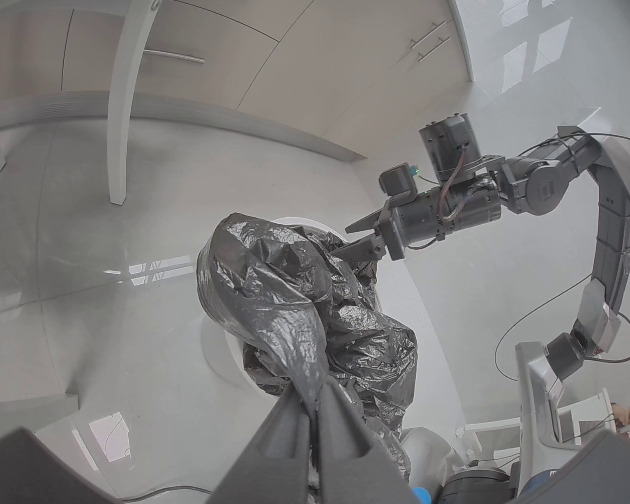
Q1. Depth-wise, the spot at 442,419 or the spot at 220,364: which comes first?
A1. The spot at 220,364.

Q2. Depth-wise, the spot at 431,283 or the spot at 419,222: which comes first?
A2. The spot at 419,222.

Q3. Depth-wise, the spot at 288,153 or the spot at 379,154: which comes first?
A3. The spot at 288,153.

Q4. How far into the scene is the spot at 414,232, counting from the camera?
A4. 0.237 metres.

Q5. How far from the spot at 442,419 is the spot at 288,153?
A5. 1.354 metres.

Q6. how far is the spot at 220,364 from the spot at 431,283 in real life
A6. 1.005 metres.

